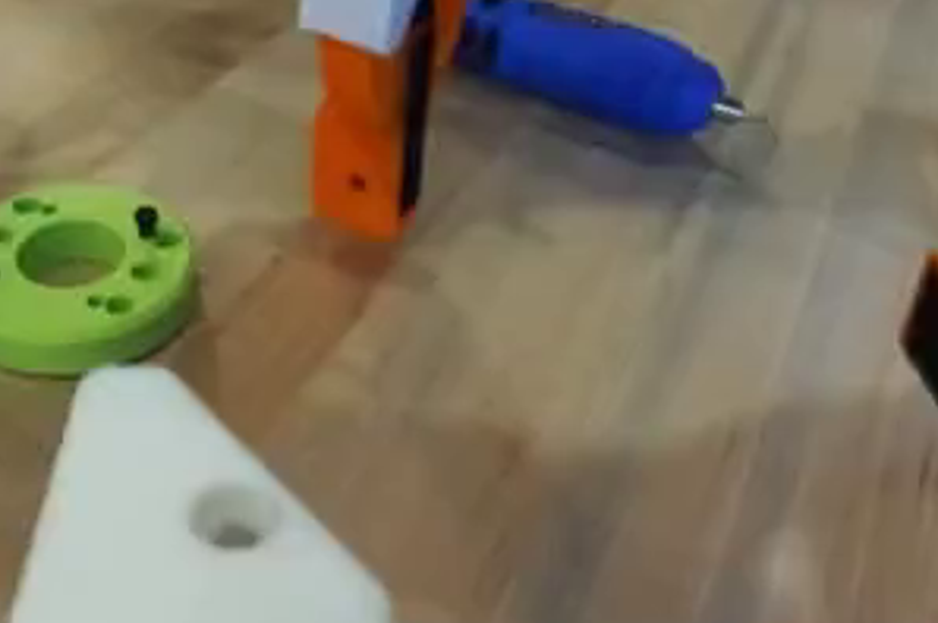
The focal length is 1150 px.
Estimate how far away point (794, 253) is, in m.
0.476
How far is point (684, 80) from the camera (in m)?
0.510
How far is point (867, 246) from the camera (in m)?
0.484
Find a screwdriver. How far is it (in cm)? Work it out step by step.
Position in the image: (612, 70)
Opposite edges: (591, 114), (617, 24)
Size in pixels = sqrt((617 - 591)^2 + (114 - 24)^2) = 94 px
Physical size: about 4.3 cm
Distance from the camera = focal length * physical size / size in pixels = 1150 * 4.3 / 94 = 52.6 cm
